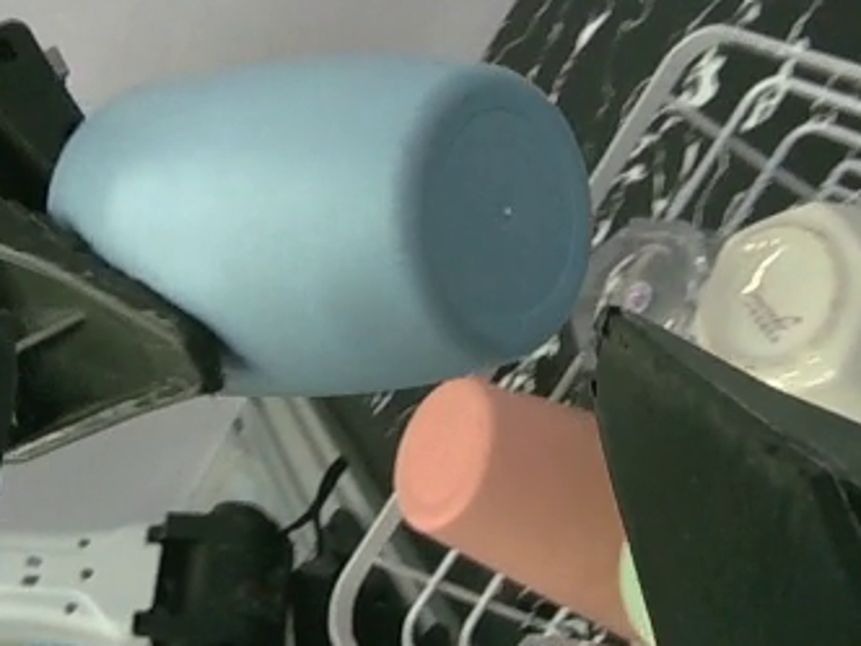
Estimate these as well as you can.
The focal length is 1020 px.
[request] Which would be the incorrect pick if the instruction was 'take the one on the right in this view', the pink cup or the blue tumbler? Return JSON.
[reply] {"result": "the blue tumbler"}
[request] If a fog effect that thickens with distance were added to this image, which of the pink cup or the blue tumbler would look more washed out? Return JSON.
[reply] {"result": "the pink cup"}
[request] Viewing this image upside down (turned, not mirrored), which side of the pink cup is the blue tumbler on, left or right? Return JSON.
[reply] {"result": "right"}
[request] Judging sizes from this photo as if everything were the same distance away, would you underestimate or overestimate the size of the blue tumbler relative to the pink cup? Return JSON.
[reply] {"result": "overestimate"}
